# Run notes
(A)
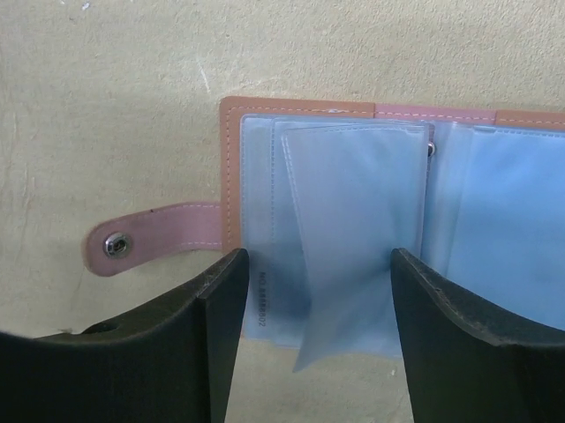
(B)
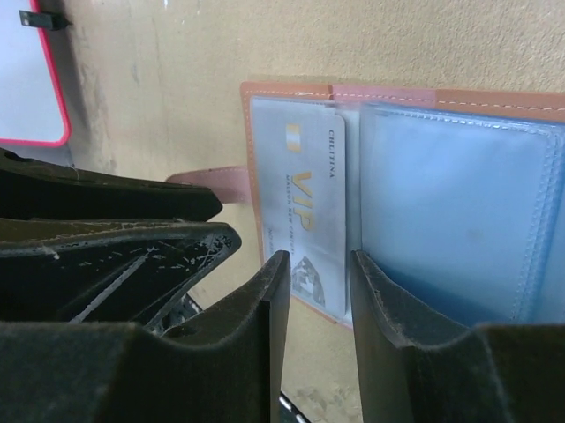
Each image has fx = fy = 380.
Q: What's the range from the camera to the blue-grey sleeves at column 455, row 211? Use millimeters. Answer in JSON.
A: {"answer_mm": 105}
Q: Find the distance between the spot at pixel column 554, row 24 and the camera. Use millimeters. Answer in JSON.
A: {"answer_mm": 80}
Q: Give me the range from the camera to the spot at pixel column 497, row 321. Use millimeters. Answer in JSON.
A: {"answer_mm": 104}
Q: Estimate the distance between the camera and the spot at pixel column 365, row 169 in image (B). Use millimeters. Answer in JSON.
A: {"answer_mm": 131}
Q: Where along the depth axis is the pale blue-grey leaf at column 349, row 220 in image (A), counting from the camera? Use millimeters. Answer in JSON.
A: {"answer_mm": 147}
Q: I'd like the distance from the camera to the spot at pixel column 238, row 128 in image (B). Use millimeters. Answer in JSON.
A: {"answer_mm": 202}
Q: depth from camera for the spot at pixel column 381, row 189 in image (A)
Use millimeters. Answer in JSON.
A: {"answer_mm": 141}
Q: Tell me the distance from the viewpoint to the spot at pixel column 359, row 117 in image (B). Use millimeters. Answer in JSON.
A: {"answer_mm": 128}
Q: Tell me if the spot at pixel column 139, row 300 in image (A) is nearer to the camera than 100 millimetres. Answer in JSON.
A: {"answer": false}
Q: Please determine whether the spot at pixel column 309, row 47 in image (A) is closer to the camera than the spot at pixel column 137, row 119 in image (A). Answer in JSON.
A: {"answer": true}
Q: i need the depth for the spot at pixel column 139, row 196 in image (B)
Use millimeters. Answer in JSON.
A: {"answer_mm": 171}
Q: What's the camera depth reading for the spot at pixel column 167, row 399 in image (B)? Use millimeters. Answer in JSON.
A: {"answer_mm": 43}
